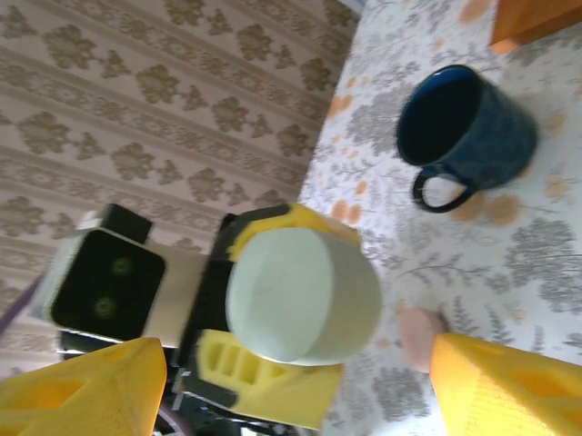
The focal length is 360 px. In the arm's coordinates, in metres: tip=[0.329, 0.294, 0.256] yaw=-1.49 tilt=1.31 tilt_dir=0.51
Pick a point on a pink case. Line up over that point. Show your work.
Pink case: at (418, 339)
Where the gripper would land: (298, 352)
Error right in the picture ≈ -0.137 m (measured in the arm's xy plane; from this camera angle, the point appears right of the landing spot)
Error up in the picture ≈ 0.074 m
Picture right, in the arm's axes = (cos(yaw), sin(yaw)) = (cos(-1.49), sin(-1.49)) = (0.081, -0.997)
Picture up, in the arm's axes = (-sin(yaw), cos(yaw)) = (0.997, 0.081)
Move = error right × picture right + error up × picture up = -0.137 × (0.081, -0.997) + 0.074 × (0.997, 0.081) = (0.063, 0.143) m
Target = tip + move = (0.329, 0.294) + (0.063, 0.143) = (0.392, 0.437) m
Distance to move = √(0.063² + 0.143²) = 0.156 m
Lined up before the move (within 0.02 m)? 0.156 ≥ 0.02, so no
